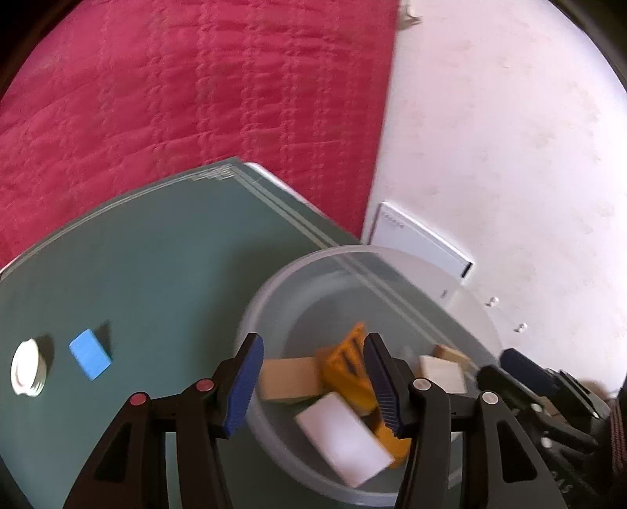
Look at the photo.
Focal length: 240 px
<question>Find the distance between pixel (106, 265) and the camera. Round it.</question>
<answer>22 centimeters</answer>
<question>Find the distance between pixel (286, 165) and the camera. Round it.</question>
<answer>57 centimeters</answer>
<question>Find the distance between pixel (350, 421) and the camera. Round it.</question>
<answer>12 centimeters</answer>
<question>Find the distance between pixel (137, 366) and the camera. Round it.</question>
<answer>15 centimeters</answer>
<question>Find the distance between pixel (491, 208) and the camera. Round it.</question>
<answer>54 centimeters</answer>
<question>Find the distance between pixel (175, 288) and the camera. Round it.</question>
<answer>21 centimeters</answer>
